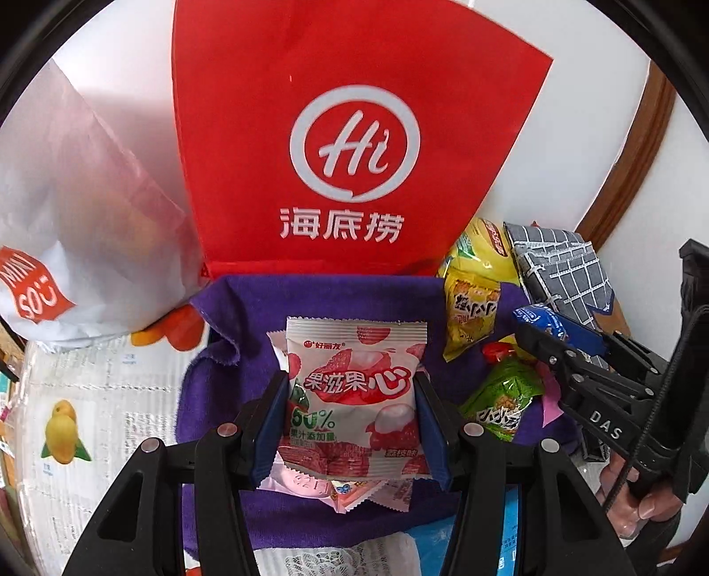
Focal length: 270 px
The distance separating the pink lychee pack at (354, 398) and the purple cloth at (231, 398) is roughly 13cm.
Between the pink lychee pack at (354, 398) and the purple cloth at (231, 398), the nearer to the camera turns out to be the pink lychee pack.
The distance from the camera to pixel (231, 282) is 22cm.
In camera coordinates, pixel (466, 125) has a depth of 14cm.
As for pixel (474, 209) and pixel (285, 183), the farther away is pixel (474, 209).
